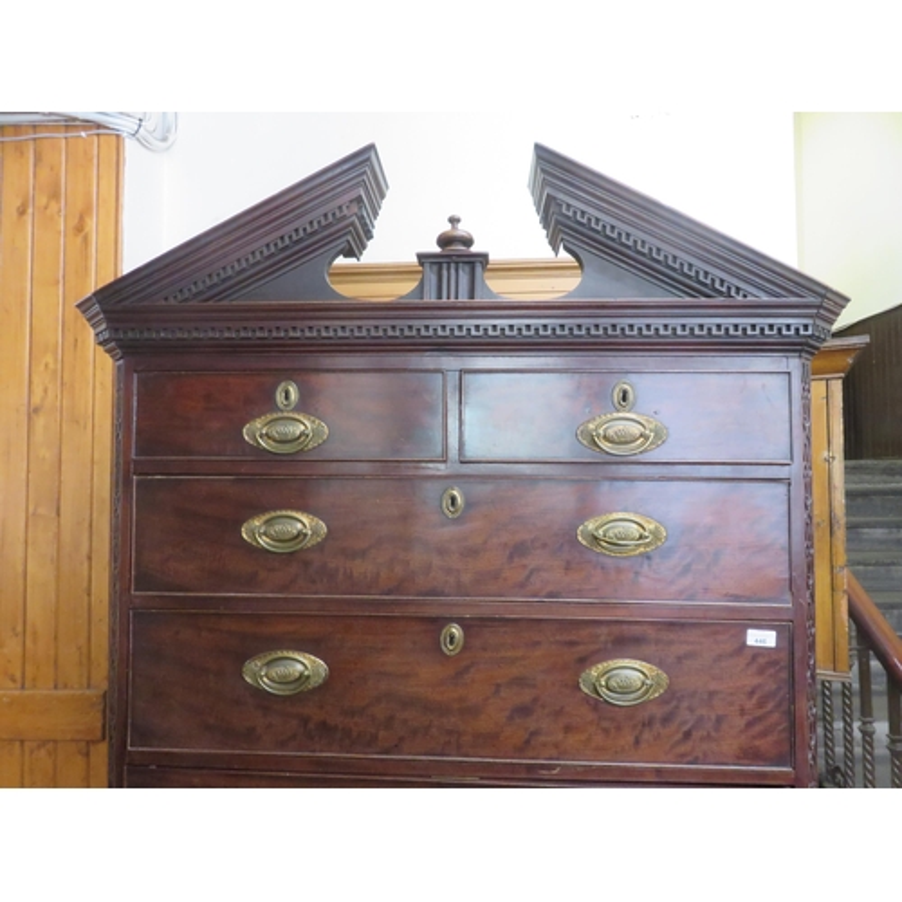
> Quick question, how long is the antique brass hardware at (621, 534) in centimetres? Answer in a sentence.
Taking its longest dimension, the antique brass hardware at (621, 534) measures about 13 cm.
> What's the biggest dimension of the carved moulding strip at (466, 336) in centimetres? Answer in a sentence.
Based on the photo, the length of the carved moulding strip at (466, 336) is estimated at 109 cm.
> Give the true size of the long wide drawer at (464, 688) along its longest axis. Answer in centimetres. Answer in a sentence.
Measured end to end, the long wide drawer at (464, 688) is approximately 97 cm.
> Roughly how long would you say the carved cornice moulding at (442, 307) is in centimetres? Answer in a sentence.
Physically, the carved cornice moulding at (442, 307) is about 115 cm in length.
